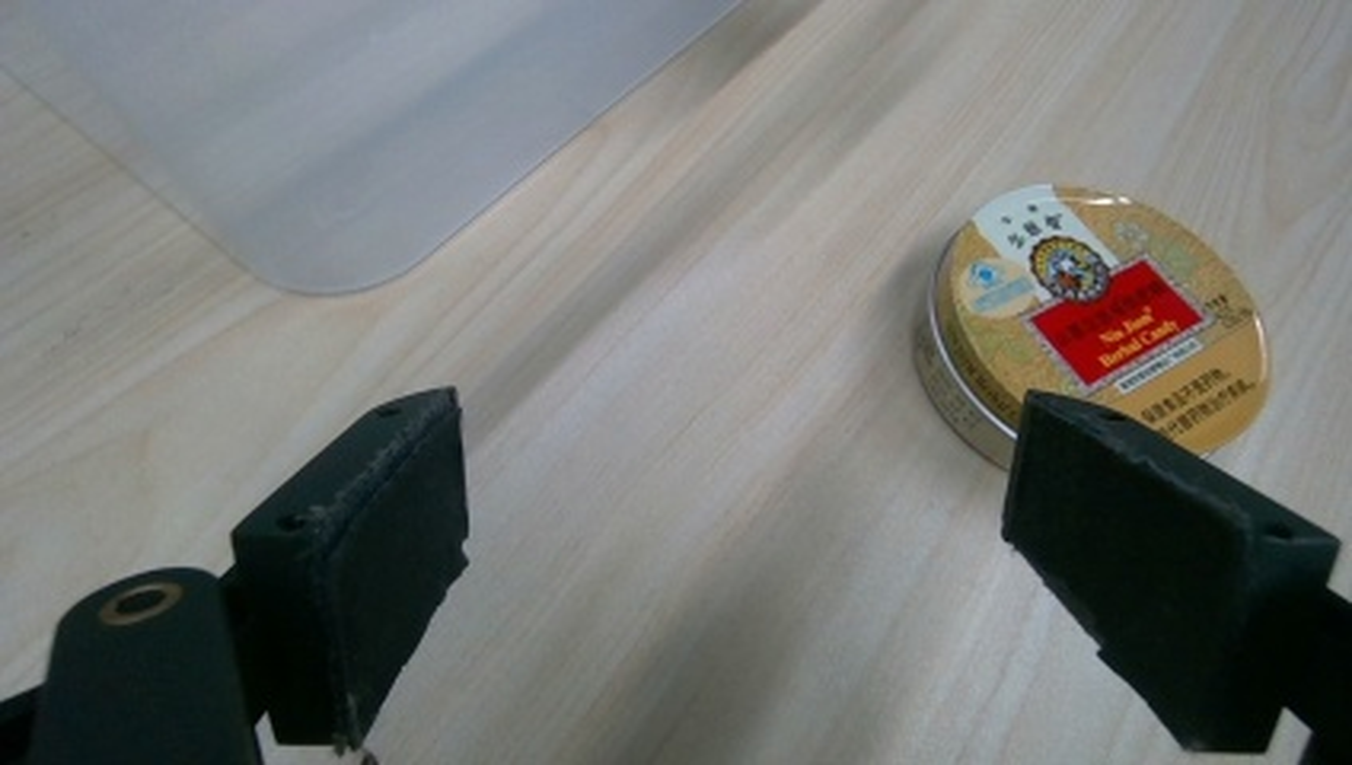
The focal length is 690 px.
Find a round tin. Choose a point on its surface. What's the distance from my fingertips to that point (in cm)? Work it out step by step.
Where the fingertips would meet: pixel (735, 428), depth ≈ 11.4 cm
Round tin: pixel (1092, 307), depth ≈ 14.9 cm
Forward = object depth − fingertip depth = 14.9 − 11.4 = 3.5 cm
Right of the fingertips ≈ 8.0 cm
Down from the fingertips ≈ -2.4 cm
Straight-line distance = √(forward² + right² + down²) = √(3.5² + 8.0² + (-2.4)²) = 9.1 cm
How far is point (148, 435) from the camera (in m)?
0.146
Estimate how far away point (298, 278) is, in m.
0.165
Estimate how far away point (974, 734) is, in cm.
13.1
